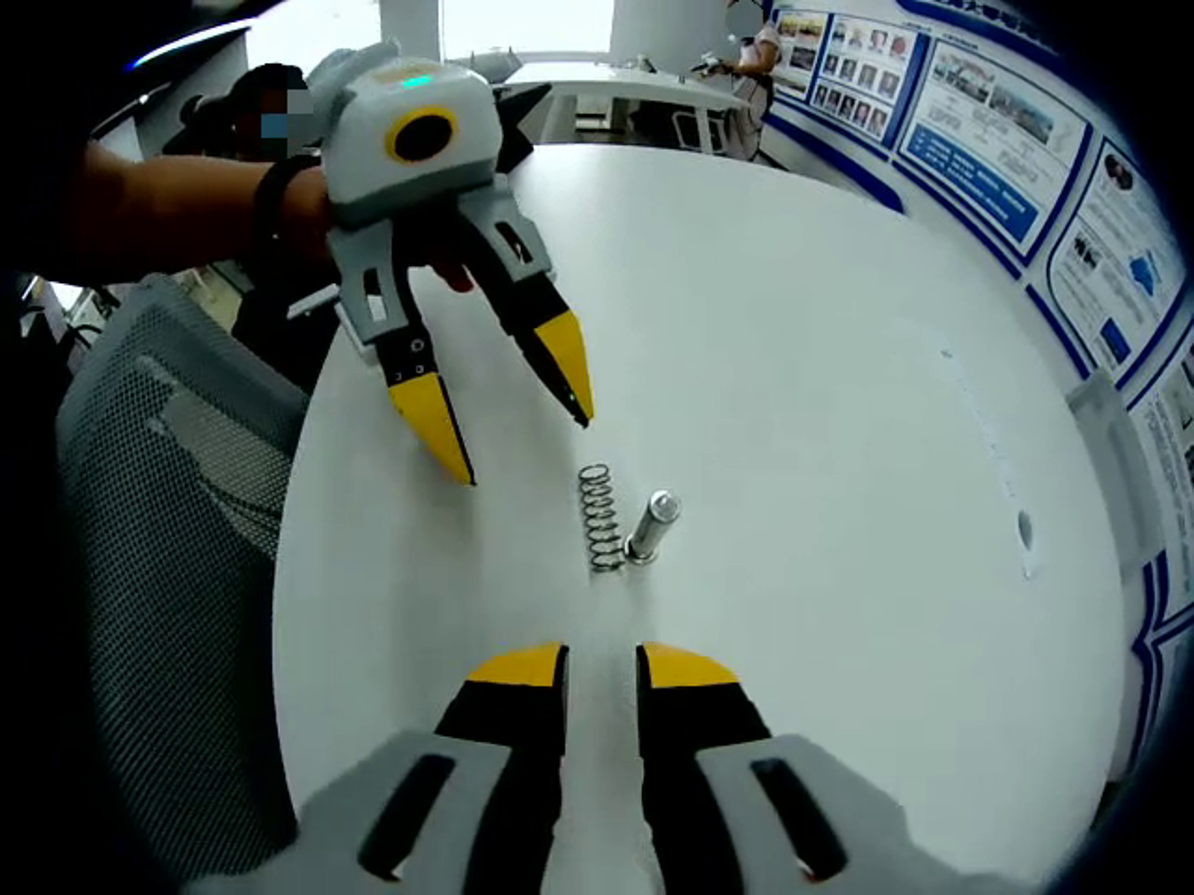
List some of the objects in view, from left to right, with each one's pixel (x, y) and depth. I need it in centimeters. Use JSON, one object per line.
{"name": "metal spring", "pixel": [601, 528], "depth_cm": 18.6}
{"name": "silver metal pin", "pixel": [663, 509], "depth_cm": 13.4}
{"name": "white desk", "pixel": [894, 532], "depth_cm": 19.9}

